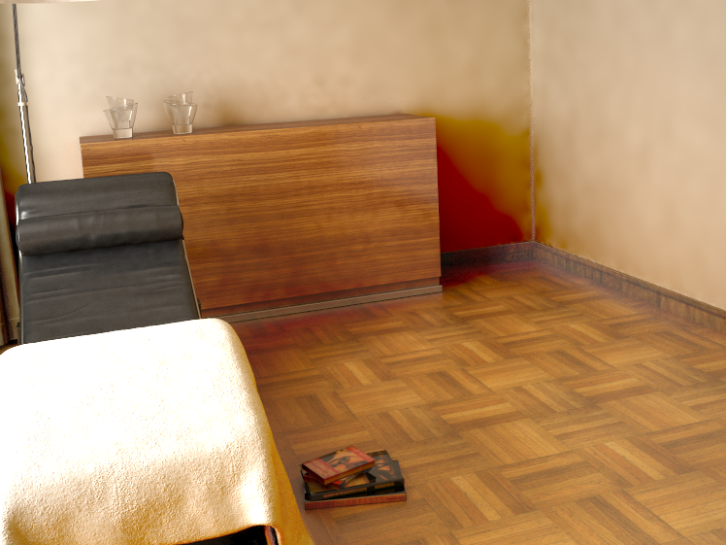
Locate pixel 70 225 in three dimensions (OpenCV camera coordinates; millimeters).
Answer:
(-1031, -166, 3041)

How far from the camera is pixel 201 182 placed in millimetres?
3906

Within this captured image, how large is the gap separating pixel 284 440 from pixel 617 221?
7.18ft

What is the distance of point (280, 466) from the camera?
207cm

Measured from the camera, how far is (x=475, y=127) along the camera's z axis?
4.76 metres

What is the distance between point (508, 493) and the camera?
243 cm

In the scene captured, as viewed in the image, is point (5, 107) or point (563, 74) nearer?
point (5, 107)

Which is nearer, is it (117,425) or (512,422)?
(117,425)

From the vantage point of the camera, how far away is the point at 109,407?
2.05m

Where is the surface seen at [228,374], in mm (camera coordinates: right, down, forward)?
(-334, 251, 2173)

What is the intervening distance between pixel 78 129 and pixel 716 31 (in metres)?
2.91

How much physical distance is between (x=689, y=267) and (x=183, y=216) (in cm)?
227

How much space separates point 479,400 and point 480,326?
0.82 meters

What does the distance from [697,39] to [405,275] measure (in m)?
1.76

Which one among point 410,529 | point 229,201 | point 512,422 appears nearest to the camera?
point 410,529

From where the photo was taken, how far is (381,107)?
4.56 meters

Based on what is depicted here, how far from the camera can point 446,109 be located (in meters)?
4.68

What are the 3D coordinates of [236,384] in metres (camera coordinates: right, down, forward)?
(-0.31, 0.27, 2.15)

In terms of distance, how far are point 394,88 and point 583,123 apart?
3.34 feet

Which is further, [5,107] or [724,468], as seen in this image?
[5,107]

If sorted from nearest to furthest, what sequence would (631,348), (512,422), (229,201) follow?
(512,422) → (631,348) → (229,201)

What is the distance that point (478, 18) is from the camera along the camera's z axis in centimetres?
462

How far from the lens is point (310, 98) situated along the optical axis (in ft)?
14.5
